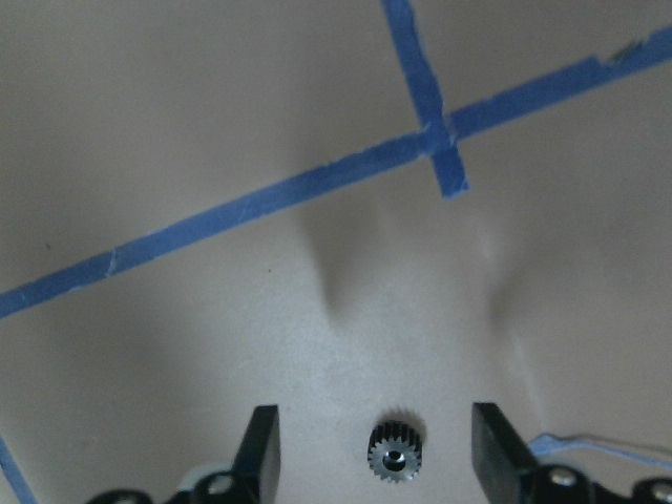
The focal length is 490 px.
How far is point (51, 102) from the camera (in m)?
0.189
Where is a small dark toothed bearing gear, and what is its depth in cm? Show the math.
Position in the image: (395, 445)
Endpoints: (394, 421), (394, 481)
Span in pixels = 481 - 421 = 60 px
Actual span ≈ 2.4 cm
Distance = focal length · actual span / span in pixels = 490 · 2.4 / 60 = 19.6 cm
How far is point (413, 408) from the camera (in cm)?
19.7
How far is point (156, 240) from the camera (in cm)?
19.6
